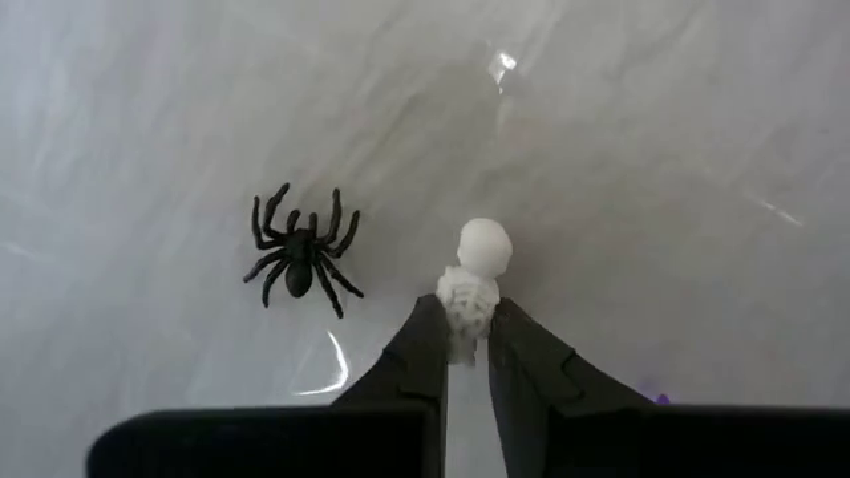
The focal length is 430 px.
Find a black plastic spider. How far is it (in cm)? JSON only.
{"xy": [306, 250], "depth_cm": 10.0}
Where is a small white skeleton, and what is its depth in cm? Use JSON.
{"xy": [468, 287], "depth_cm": 9.6}
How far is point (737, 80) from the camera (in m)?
0.095
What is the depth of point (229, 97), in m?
0.094
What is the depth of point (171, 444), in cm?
3.5
